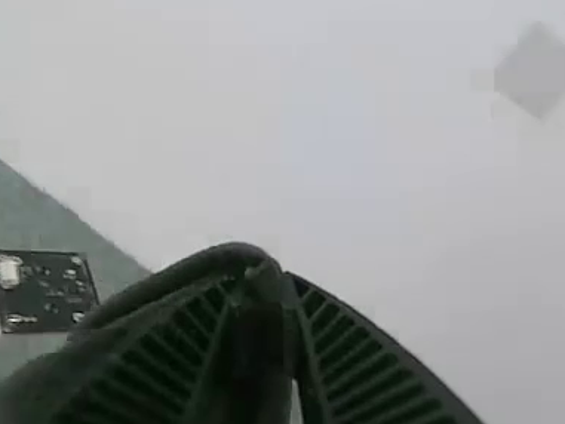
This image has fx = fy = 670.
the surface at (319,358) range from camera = 10.6 cm
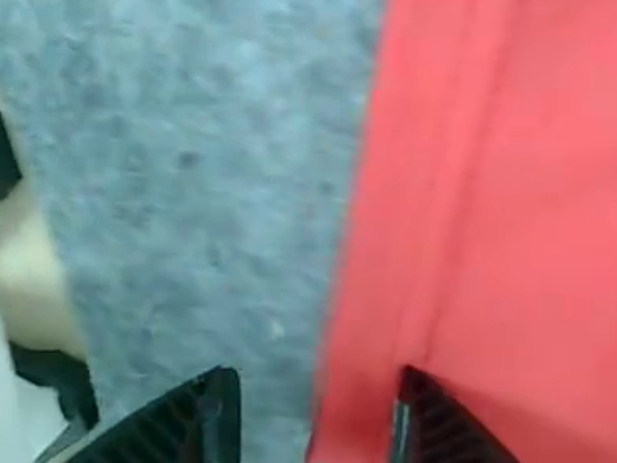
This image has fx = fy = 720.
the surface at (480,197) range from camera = 10.9 cm
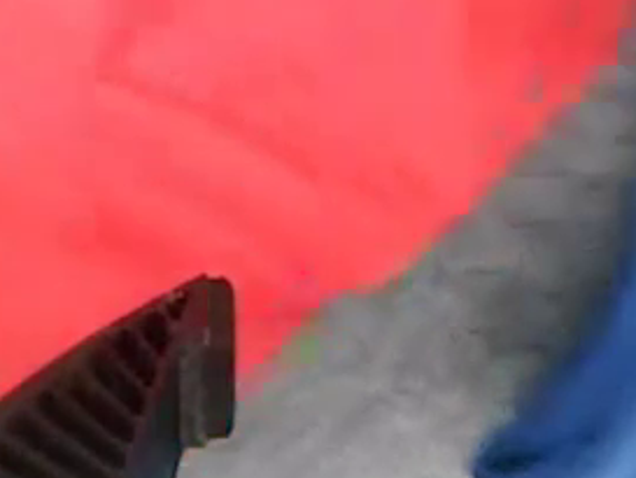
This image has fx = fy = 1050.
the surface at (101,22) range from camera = 20.4 cm
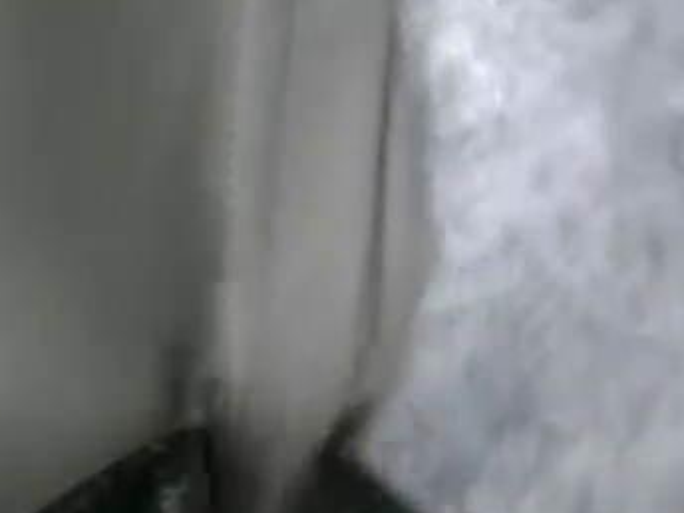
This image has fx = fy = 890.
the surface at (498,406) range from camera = 12.5 cm
